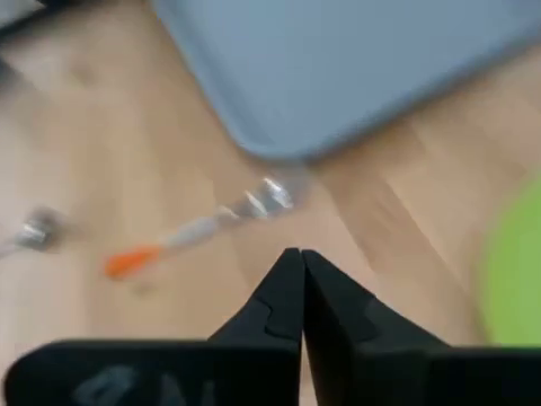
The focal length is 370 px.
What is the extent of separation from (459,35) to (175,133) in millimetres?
296

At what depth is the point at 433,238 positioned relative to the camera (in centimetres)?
26.4

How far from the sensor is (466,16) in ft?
1.178

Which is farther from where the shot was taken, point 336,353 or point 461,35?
point 461,35

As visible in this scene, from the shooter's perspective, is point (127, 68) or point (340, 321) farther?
point (127, 68)

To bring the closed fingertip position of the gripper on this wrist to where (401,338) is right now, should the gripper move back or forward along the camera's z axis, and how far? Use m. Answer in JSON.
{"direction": "back", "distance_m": 0.052}

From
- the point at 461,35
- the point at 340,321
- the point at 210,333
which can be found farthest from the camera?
the point at 461,35

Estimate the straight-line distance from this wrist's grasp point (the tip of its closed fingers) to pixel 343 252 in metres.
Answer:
0.174

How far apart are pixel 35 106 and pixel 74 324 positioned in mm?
314

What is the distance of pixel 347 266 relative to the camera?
0.887 feet

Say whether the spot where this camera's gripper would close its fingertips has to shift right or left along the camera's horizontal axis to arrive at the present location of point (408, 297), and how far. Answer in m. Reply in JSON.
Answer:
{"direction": "right", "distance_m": 0.086}

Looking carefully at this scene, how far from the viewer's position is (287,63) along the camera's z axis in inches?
15.20

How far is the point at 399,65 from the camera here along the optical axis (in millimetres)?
347

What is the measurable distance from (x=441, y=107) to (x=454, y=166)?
6.1 cm

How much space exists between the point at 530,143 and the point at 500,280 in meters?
0.116

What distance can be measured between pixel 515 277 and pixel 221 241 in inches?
8.44

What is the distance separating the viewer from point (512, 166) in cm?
27.6

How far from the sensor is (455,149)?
29.4 cm

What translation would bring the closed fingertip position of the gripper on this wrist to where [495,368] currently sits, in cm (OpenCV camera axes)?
(1.1, -0.3, -7.6)

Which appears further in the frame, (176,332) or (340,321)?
(176,332)

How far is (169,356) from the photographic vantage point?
33 millimetres

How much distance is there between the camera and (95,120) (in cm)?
42.2

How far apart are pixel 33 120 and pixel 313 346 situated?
0.500 metres

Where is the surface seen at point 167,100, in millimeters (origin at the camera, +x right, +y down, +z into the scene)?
(-116, -115, 406)

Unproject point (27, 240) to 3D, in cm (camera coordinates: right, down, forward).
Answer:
(-24.2, 3.8, 35.6)

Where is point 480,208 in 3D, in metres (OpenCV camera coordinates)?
(0.155, 0.004, 0.267)

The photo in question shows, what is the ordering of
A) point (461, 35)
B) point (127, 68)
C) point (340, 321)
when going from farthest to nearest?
point (127, 68)
point (461, 35)
point (340, 321)
